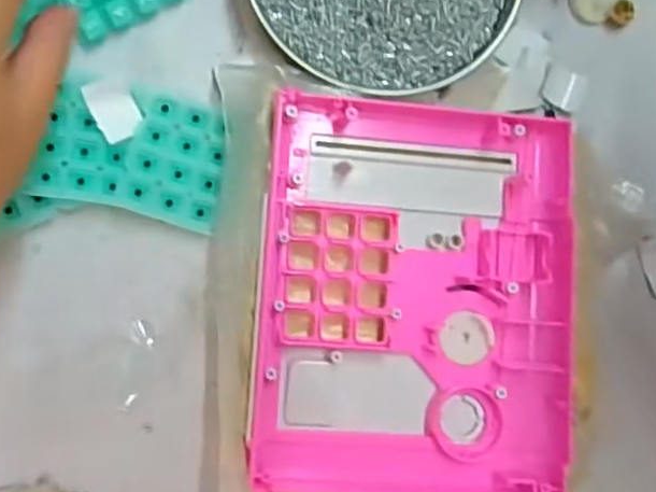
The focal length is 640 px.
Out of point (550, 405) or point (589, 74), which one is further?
point (589, 74)

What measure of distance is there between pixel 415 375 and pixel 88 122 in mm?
184

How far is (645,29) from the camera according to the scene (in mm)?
353

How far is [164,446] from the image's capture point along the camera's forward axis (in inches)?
11.77

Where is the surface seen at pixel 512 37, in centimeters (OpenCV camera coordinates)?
(9.4, -10.7, 33.3)

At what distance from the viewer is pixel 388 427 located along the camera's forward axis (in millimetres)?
292

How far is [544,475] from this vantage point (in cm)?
29.2

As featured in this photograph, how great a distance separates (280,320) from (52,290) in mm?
108

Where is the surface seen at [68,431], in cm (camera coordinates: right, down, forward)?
(-11.8, 8.4, 29.0)

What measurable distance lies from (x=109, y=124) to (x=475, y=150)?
0.549ft

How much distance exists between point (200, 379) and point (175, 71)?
147mm

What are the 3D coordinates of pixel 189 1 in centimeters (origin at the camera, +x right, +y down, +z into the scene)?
(-6.9, -12.2, 30.7)

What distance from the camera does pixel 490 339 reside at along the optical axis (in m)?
0.30

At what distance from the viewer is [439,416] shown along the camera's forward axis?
29.3 centimetres

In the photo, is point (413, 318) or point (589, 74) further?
point (589, 74)

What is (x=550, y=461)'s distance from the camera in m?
0.29

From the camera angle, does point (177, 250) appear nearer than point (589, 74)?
Yes

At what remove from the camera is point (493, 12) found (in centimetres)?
31.5

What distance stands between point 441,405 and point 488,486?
0.04m

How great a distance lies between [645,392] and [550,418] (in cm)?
8.1

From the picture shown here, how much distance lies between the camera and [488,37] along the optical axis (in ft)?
1.03
